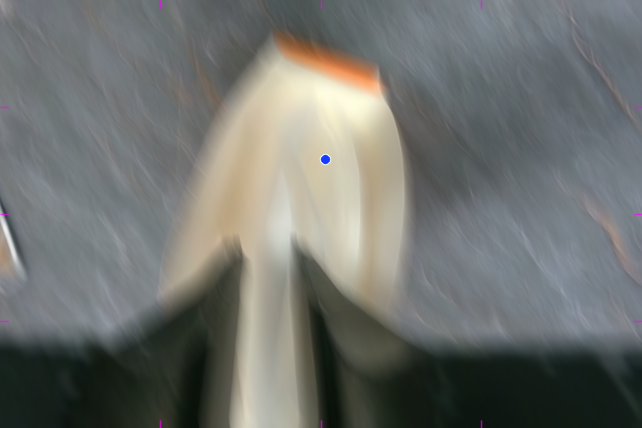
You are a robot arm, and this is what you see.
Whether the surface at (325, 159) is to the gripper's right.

Yes

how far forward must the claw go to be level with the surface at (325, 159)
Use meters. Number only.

0.051

